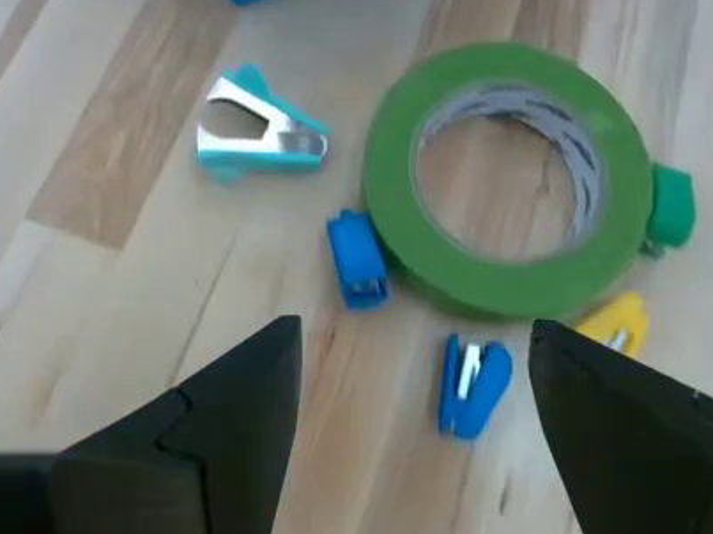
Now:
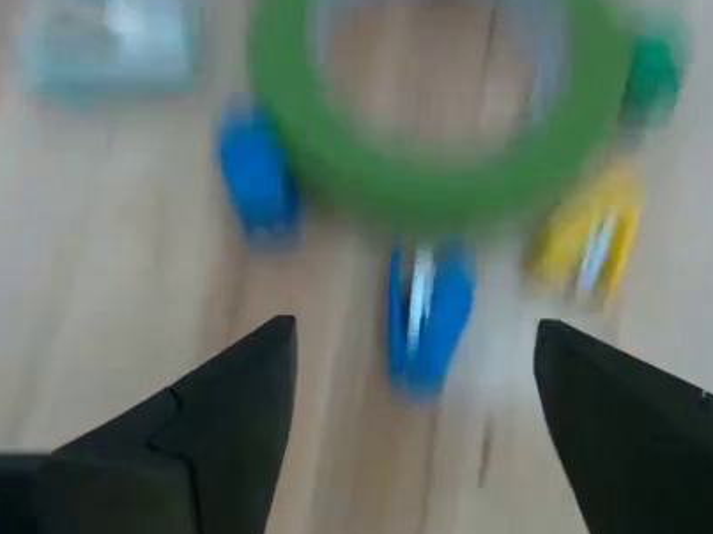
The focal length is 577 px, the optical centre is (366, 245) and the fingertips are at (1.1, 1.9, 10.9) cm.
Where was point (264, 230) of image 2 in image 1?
[357, 300]
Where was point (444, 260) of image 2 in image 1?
[492, 344]
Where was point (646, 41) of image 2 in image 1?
[663, 199]
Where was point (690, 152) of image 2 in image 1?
[692, 291]
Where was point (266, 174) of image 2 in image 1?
[361, 247]
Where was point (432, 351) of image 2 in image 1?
[475, 410]
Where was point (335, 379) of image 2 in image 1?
[395, 421]
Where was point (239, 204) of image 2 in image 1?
[340, 269]
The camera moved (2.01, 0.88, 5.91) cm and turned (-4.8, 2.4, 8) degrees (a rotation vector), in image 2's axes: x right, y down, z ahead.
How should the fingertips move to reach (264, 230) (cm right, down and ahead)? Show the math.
In image 1: (357, 300)
Lens distortion: small
Corrected for the turn = (357, 300) rotated by (4.8, -2.4, -8) degrees = (337, 254)
Parallax in x = 337 - 264 = 73 px
Pixels from centre = 337 - 366 = -29 px
Depth = (focal length * move right - pixels from centre * move ahead) / parallax = (577 * 2.01 - (-29) * 5.91) / 73 = (1159.77 - (-171.39)) / 73 = 1331.16 / 73 = 18.2 cm
Right of the camera = (x - centre x) * depth / focal length = (264 - 366) * 18.2 / 577 = -3.2 cm
Down from the camera = (y - centre y) * depth / focal length = (230 - 245) * 18.2 / 577 = -0.5 cm
From the fingertips = (right, down, depth) - fingertips = (-3.2, -0.5, 18.2) - (1.1, 1.9, 10.9) = (-4.3, -2.4, 7.3) cm
If I closed now, would that point be between the fingertips? no
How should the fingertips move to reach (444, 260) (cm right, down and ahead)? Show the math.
In image 1: (492, 344)
Lens distortion: small
Corrected for the turn = (492, 344) rotated by (4.8, -2.4, -8) degrees = (475, 278)
Parallax in x = 475 - 444 = 31 px
Pixels from centre = 475 - 366 = 109 px
Depth = (focal length * move right - pixels from centre * move ahead) / parallax = (577 * 2.01 - 109 * 5.91) / 31 = (1159.77 - 644.19) / 31 = 515.58 / 31 = 16.6 cm
Right of the camera = (x - centre x) * depth / focal length = (444 - 366) * 16.6 / 577 = 2.2 cm
Down from the camera = (y - centre y) * depth / focal length = (260 - 245) * 16.6 / 577 = 0.4 cm
From the fingertips = (right, down, depth) - fingertips = (2.2, 0.4, 16.6) - (1.1, 1.9, 10.9) = (1.1, -1.5, 5.7) cm
If I closed now, would that point be between the fingertips? no
